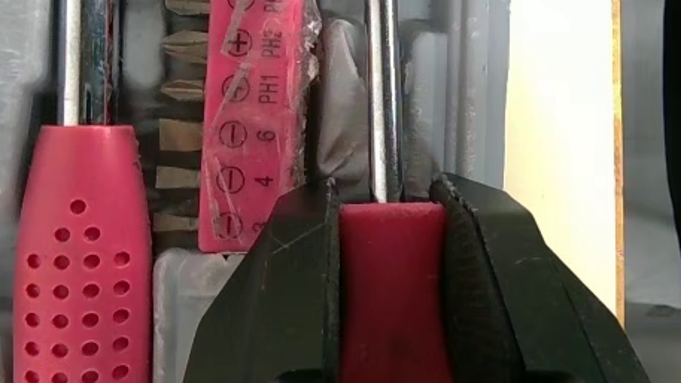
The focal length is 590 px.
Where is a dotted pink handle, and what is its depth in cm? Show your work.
Position in the image: (82, 267)
Endpoints: (14, 318), (149, 318)
Apparent span = 149 − 14 = 135 px
Actual span ≈ 2.2 cm
Distance = focal length × actual span ÷ apparent span = 590 × 2.2 ÷ 135 = 9.6 cm
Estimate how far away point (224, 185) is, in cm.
10.1
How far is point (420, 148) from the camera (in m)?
0.11
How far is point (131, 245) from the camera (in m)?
0.10
